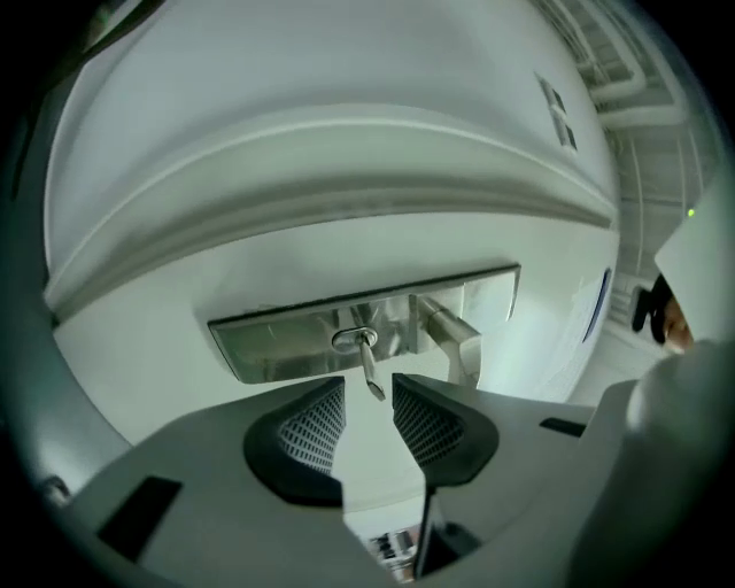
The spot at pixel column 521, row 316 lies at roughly 20 cm from the camera.
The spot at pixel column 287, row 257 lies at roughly 12 cm from the camera.
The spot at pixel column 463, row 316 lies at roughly 16 cm from the camera.
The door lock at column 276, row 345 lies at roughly 13 cm from the camera.
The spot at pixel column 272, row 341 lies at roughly 13 cm from the camera.
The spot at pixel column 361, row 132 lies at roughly 12 cm from the camera.
